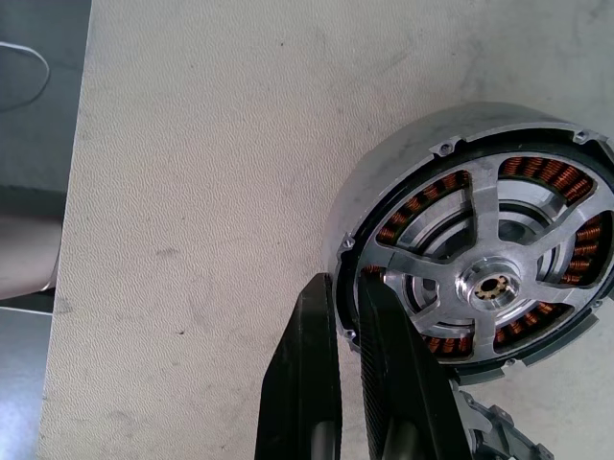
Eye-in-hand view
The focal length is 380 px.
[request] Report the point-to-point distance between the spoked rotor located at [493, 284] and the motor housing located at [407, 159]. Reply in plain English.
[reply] A straight line from the spoked rotor located at [493, 284] to the motor housing located at [407, 159] would be 0.040 m long.
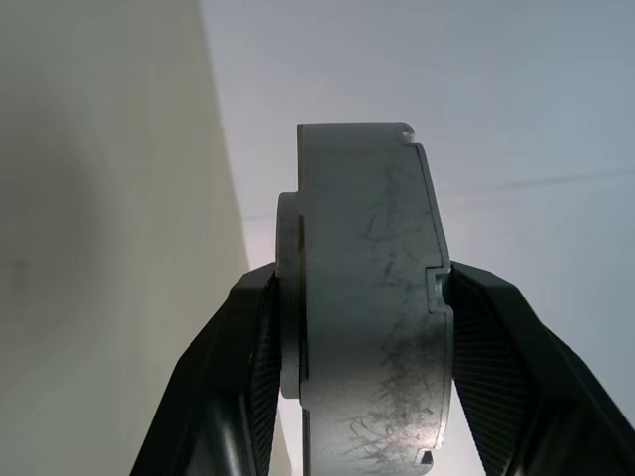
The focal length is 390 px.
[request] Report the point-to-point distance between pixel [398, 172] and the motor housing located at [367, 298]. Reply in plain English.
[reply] A straight line from pixel [398, 172] to the motor housing located at [367, 298] would be 0.034 m long.
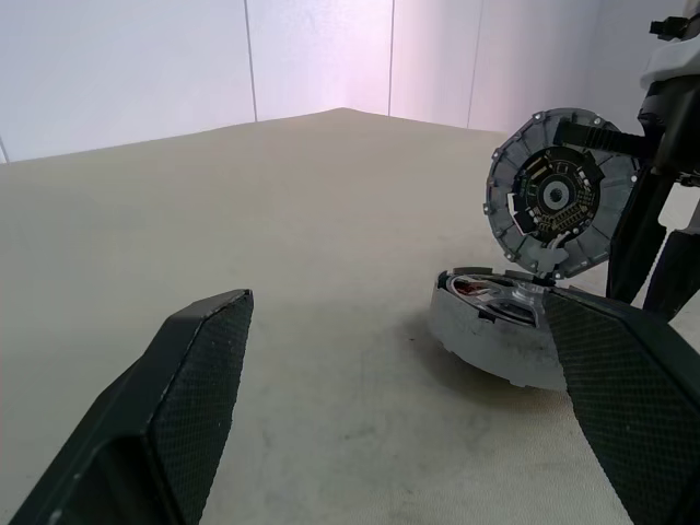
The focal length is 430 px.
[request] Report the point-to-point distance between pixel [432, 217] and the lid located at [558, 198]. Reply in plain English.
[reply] A straight line from pixel [432, 217] to the lid located at [558, 198] would be 0.186 m long.
